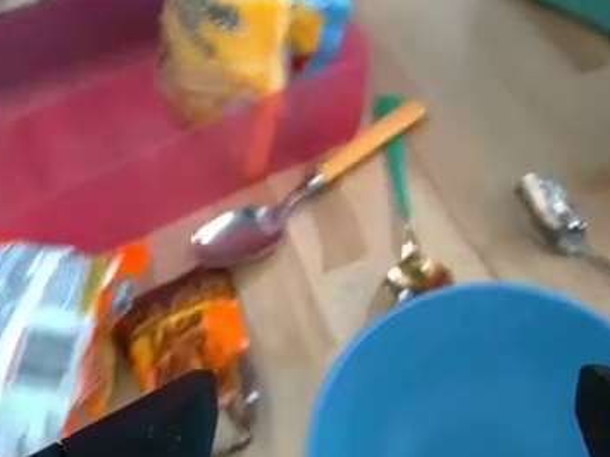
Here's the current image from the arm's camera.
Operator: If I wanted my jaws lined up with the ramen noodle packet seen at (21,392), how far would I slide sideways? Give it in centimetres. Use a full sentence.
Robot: Relative to the jaws, the side-to-side position of the ramen noodle packet seen at (21,392) is 16.9 centimetres to the left.
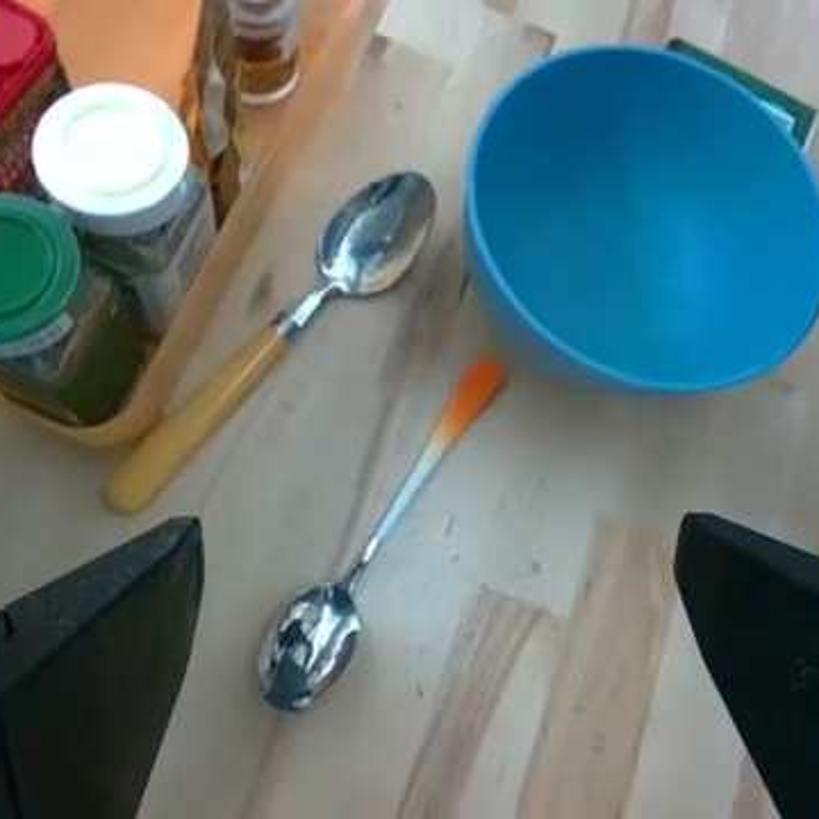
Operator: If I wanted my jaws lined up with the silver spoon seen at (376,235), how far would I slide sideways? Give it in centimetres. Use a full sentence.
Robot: Relative to the jaws, the side-to-side position of the silver spoon seen at (376,235) is 1.0 centimetres to the left.
